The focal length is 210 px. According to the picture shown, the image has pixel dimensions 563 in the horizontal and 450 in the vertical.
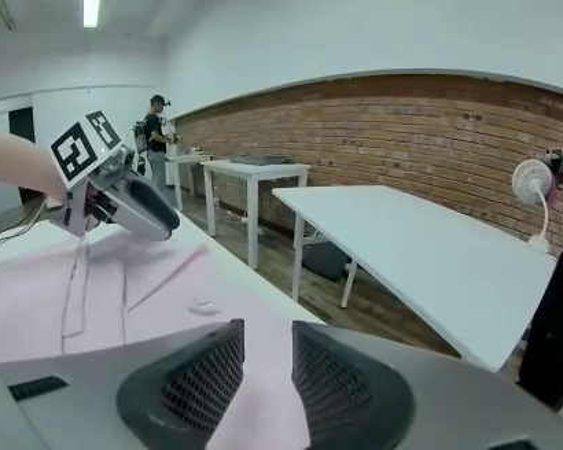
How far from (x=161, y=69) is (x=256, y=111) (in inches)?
116.27

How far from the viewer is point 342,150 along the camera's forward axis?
147.6 cm

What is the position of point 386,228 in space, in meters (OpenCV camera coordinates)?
(0.257, 0.009, 0.484)

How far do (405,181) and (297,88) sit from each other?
1.15m

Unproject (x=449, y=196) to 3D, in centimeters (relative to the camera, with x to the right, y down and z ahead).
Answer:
(100.8, -16.5, 106.5)

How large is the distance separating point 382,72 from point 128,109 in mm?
4073

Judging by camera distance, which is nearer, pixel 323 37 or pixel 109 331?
pixel 109 331

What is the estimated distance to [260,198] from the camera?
88.58 inches

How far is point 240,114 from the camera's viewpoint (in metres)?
2.14

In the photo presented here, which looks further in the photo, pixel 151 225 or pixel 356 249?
pixel 356 249

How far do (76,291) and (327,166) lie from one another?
164.3 centimetres

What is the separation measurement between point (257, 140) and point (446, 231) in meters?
1.95

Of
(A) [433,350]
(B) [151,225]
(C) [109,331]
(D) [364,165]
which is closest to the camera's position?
(C) [109,331]

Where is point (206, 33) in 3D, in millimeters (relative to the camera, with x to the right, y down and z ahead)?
(-918, -2471, 1995)

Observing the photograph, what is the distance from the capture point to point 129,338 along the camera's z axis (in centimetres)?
14.4

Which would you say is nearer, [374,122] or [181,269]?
[181,269]

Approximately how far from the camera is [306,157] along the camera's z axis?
5.620 ft

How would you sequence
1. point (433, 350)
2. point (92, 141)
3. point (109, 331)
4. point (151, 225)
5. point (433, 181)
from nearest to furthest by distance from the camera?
1. point (109, 331)
2. point (92, 141)
3. point (151, 225)
4. point (433, 350)
5. point (433, 181)

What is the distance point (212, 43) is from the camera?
6.498 feet

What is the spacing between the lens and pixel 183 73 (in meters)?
2.61

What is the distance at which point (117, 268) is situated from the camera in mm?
231

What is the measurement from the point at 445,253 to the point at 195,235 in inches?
19.26

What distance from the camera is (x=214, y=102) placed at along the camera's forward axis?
2237 mm
